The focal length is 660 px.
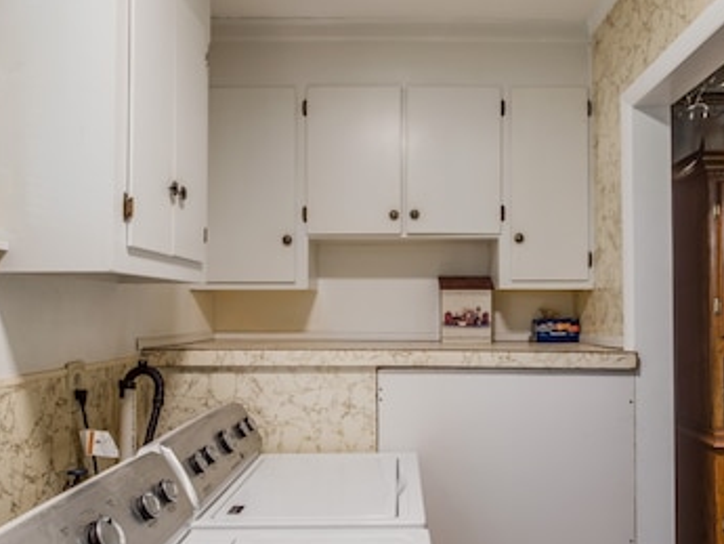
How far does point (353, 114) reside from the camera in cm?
259

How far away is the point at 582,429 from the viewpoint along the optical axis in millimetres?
2119

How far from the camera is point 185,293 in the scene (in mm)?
2587

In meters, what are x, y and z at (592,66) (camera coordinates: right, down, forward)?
(0.90, -0.79, 2.53)

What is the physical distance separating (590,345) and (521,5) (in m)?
1.28

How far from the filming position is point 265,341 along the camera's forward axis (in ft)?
9.32

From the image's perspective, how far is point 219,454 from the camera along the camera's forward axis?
176cm

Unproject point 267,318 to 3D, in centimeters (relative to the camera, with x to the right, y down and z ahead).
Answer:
(-40, 20, 289)

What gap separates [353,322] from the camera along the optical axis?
286 centimetres

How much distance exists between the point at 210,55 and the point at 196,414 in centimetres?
137

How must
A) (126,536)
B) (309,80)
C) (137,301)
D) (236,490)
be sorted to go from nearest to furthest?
(126,536) → (236,490) → (137,301) → (309,80)

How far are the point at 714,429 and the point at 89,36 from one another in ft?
8.44

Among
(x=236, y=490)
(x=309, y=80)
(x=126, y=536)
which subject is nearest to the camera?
(x=126, y=536)

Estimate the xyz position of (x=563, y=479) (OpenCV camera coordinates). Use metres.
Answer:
(0.67, 0.69, 2.11)

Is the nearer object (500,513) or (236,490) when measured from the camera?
(236,490)

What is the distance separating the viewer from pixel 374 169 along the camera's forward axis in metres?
2.57

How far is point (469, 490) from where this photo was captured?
2.13 meters

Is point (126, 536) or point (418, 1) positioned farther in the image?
point (418, 1)

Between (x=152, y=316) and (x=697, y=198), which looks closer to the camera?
(x=152, y=316)

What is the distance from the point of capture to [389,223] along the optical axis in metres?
2.56

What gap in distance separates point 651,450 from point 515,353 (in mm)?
560

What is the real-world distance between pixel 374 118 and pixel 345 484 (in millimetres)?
1436

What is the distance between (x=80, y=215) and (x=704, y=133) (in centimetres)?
268
